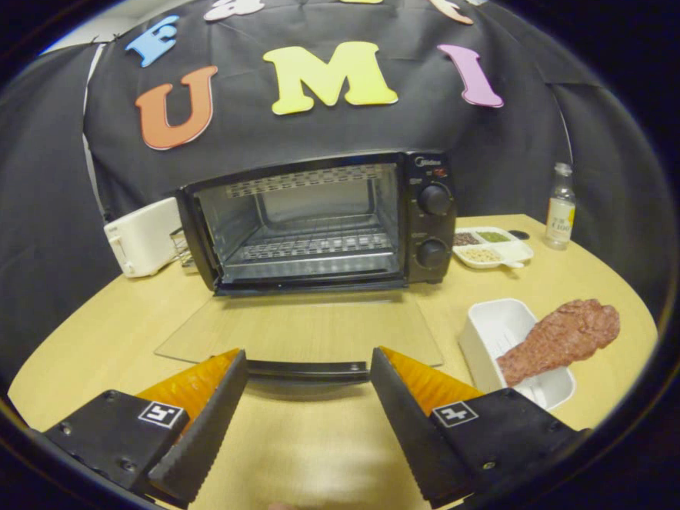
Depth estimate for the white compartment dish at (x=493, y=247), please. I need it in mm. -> I'd estimate 388 mm.
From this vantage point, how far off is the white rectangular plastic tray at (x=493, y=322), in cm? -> It's about 22.6 cm away.
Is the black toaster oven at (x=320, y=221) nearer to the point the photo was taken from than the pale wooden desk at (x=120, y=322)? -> No
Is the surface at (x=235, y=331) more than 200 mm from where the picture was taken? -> Yes
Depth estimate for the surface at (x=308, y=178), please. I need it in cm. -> It's about 26.4 cm away.
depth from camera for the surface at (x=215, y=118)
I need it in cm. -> Estimated at 56.8 cm.
